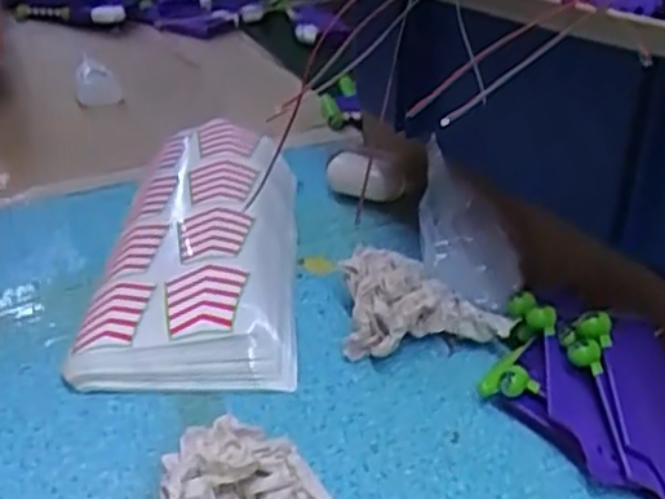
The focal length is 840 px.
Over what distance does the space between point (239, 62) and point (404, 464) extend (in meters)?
0.540

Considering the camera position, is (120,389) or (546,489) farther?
(120,389)

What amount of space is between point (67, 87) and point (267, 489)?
428 millimetres

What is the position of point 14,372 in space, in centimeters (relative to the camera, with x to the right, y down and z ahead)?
(-15.4, 6.0, 41.0)

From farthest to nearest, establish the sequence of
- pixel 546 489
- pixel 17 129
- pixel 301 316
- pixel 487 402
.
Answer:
1. pixel 17 129
2. pixel 301 316
3. pixel 487 402
4. pixel 546 489

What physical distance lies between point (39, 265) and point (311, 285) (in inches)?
6.29

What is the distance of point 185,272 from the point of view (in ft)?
1.414

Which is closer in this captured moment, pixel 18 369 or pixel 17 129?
pixel 18 369

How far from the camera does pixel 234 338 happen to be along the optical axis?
0.397 metres

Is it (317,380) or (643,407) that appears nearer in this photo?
(643,407)

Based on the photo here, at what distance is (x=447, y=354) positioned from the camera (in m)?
0.426

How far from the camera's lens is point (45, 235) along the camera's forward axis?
20.25 inches

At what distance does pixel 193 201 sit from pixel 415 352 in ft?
0.515

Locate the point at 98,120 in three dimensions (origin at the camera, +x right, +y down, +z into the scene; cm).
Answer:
(-18.4, -10.1, 66.6)

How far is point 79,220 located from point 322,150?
0.181 m

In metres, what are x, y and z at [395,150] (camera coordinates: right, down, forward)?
(0.040, -0.063, 0.532)

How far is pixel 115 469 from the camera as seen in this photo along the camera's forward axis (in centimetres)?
36.1

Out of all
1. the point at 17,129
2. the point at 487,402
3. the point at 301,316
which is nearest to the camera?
the point at 487,402

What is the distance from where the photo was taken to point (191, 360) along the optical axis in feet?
1.306

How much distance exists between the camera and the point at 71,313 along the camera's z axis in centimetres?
45.0

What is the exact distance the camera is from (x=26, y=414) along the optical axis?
0.385m

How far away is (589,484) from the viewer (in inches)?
13.98

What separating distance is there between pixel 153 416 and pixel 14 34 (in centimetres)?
41.0
